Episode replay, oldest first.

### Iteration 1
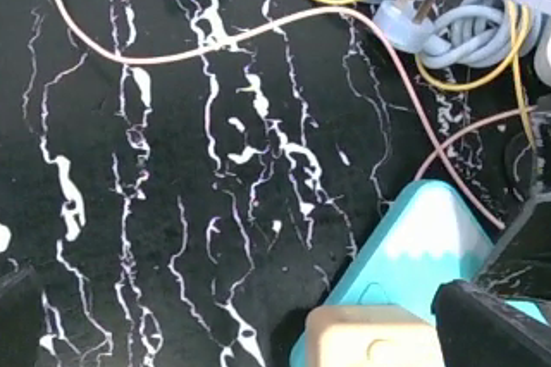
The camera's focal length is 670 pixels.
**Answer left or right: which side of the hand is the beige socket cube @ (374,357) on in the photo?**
right


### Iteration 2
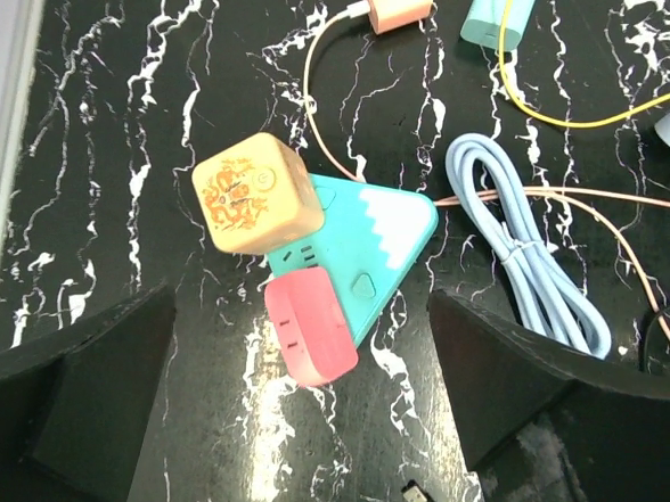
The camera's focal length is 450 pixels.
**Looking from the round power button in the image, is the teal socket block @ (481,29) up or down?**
up

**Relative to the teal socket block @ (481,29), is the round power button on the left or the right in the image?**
left

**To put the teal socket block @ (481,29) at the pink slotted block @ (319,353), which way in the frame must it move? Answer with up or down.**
down

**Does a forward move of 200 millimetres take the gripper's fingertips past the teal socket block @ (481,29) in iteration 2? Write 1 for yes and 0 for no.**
0

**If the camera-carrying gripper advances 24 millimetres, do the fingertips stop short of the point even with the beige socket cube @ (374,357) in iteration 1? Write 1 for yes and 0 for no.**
1

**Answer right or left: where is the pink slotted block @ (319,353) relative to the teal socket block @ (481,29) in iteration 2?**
left

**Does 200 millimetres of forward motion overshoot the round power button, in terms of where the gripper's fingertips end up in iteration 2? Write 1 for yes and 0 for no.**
1

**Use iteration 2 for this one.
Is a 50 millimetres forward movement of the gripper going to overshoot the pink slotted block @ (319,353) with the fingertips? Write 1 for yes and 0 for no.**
1

